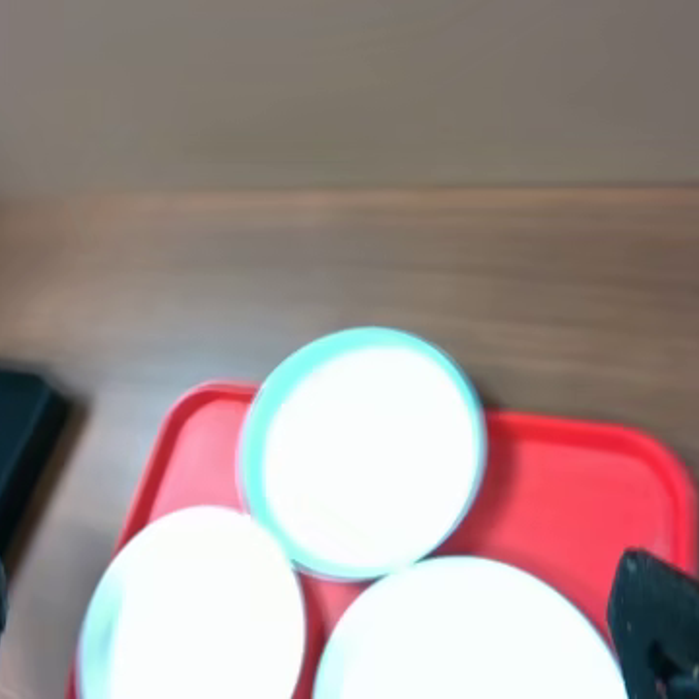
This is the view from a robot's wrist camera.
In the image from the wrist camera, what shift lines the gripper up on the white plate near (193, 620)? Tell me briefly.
About 8.8 cm left and 31.3 cm down.
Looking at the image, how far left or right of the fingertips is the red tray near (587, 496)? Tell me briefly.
Around 18.5 cm right.
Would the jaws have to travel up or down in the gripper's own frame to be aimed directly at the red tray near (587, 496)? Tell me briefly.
Go down.
